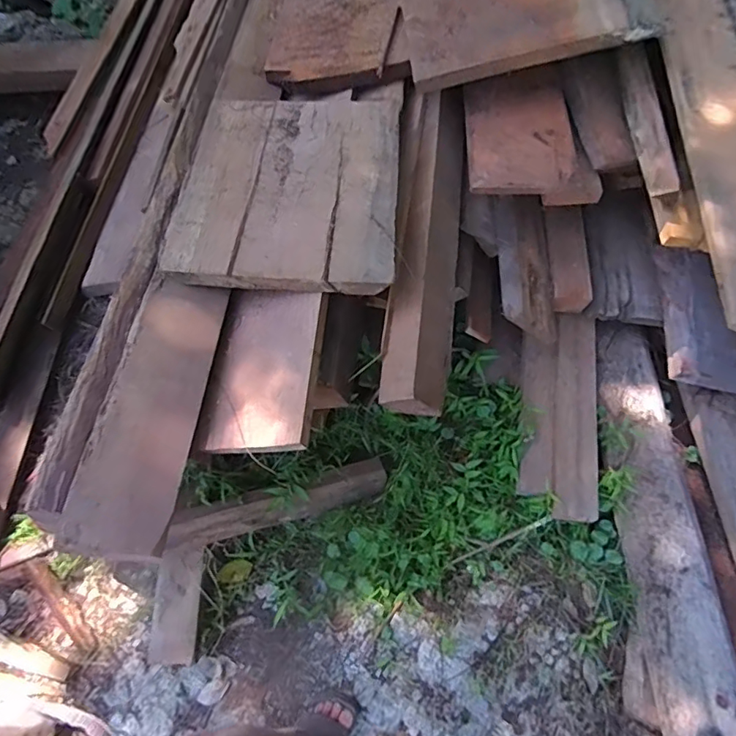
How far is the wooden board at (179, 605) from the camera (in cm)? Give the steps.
Opposite edges: (182, 544), (169, 665)
True size ≈ 27.5 cm
Apparent size = √((182 − 169)² + (665 − 544)²) = 122 px
Focal length ≈ 500 px
Depth = focal length × true size ÷ apparent size = 500 × 27.5 ÷ 122 = 112.7 cm
